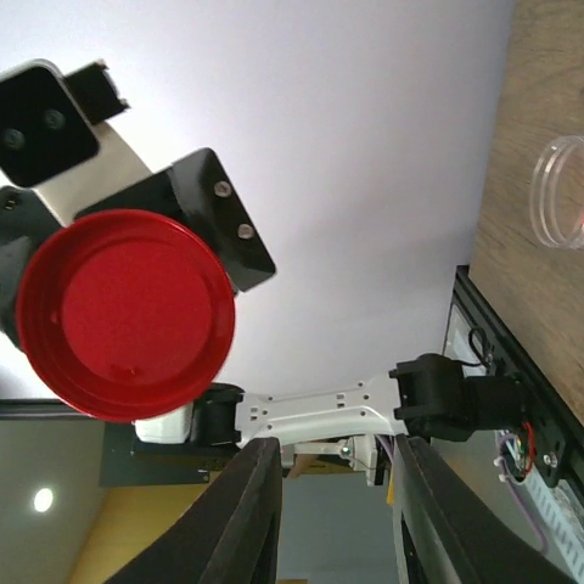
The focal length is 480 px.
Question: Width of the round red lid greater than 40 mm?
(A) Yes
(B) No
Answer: A

